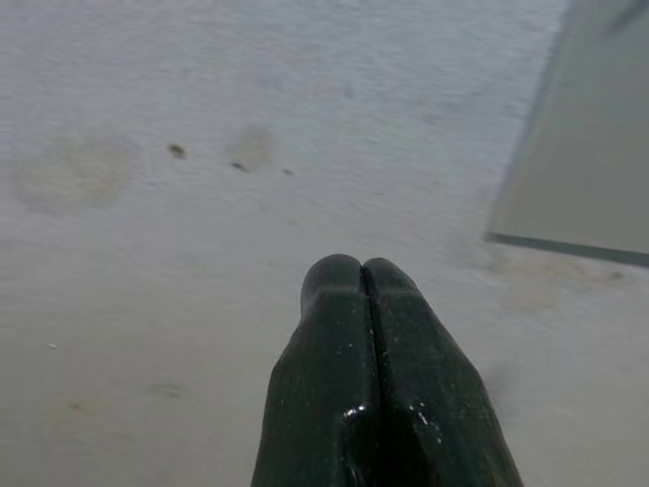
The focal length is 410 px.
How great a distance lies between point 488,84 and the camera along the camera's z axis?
8.06 inches

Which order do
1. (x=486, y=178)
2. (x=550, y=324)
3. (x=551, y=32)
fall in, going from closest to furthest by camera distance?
(x=551, y=32), (x=486, y=178), (x=550, y=324)

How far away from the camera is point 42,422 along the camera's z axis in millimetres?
308

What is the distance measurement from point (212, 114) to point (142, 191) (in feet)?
0.198

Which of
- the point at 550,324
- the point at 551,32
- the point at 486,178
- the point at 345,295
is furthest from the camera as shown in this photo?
the point at 550,324

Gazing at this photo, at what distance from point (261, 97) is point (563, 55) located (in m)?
0.149

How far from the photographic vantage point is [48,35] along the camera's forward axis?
0.192 m

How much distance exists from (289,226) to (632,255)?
0.209 m

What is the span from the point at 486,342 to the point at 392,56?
0.193 m

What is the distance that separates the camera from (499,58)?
199 mm

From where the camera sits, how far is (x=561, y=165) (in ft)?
0.730

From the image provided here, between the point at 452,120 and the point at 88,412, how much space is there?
32.1 cm

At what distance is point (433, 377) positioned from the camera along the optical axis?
0.199 ft

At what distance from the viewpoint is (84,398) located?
29.8 centimetres

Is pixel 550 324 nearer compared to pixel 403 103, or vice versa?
pixel 403 103

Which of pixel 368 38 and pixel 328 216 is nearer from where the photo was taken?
pixel 368 38

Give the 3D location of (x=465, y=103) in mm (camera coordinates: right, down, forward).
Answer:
(71, -71, 209)

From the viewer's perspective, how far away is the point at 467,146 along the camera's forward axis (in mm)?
219

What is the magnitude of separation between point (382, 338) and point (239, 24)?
0.178m

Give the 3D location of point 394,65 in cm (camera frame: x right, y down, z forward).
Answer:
(3.3, -8.7, 20.1)

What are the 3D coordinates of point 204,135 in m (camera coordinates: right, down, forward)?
(-0.064, -0.056, 0.215)

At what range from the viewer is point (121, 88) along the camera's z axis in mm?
203

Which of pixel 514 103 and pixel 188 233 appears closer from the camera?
pixel 514 103
